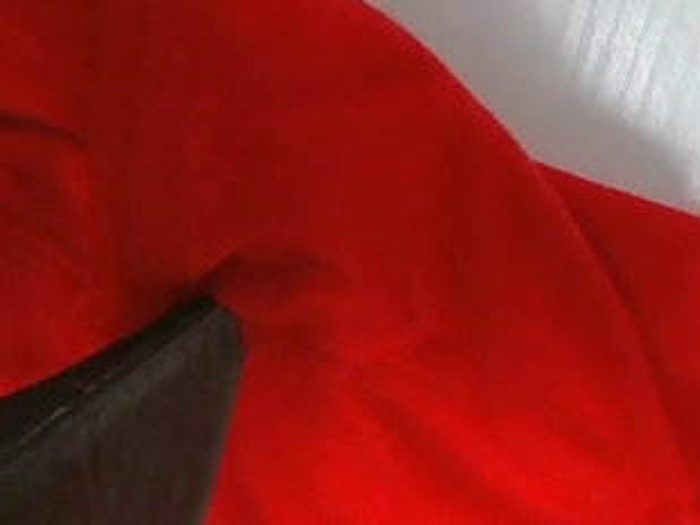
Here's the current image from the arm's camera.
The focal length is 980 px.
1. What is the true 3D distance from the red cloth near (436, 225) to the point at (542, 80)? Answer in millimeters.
I get 29 mm.
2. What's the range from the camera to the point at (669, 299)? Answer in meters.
About 0.156 m from the camera.
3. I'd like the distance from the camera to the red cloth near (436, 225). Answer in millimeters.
The depth is 141 mm.
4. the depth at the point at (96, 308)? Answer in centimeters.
Somewhere near 13.9 cm.
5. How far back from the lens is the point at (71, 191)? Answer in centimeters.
It's about 13.1 cm away.
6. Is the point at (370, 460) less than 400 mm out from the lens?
Yep
